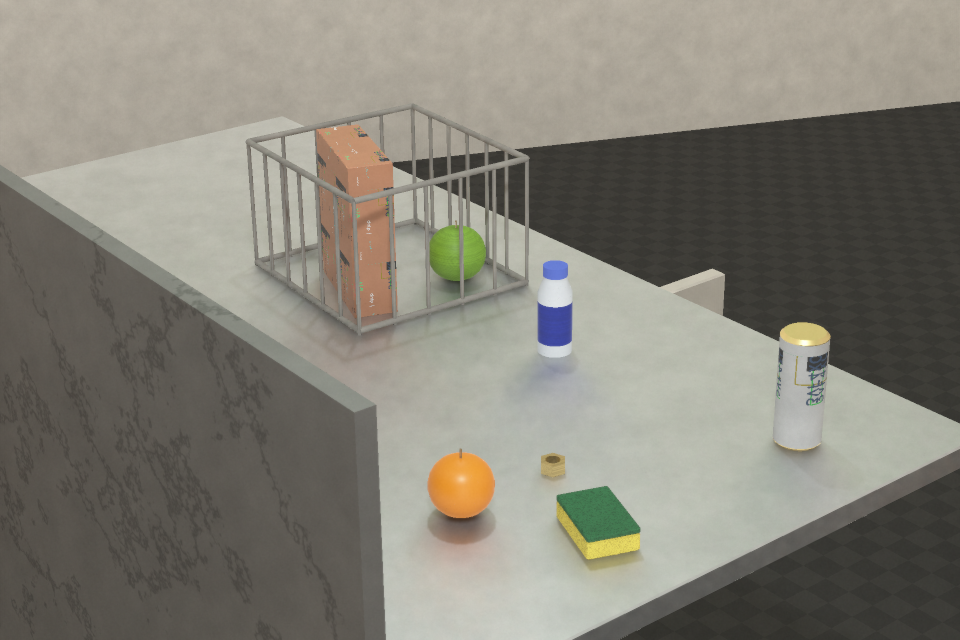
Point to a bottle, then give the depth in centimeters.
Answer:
(555,311), 201.6 centimeters

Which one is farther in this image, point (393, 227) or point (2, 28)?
point (2, 28)

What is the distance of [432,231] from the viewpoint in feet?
7.89

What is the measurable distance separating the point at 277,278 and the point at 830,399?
2.511 feet

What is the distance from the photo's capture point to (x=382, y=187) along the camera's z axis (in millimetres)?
2090

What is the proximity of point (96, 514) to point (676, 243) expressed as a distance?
2970mm

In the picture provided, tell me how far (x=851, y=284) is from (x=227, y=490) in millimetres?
3055

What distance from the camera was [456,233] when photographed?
2.22 meters

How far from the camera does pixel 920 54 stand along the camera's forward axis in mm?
5541

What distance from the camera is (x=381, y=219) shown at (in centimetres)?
210.7

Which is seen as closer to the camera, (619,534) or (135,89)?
(619,534)

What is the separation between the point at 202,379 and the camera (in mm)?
1457

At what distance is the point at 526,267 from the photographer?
2.23 meters

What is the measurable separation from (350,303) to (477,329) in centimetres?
17.2

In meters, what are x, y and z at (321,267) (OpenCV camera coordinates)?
(-0.203, -0.067, 2.148)

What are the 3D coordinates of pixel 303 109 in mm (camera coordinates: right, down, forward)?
(-528, -629, 5015)

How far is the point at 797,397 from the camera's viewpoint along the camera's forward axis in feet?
5.89

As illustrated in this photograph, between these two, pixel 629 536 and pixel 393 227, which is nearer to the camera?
pixel 629 536

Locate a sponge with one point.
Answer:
[598,522]
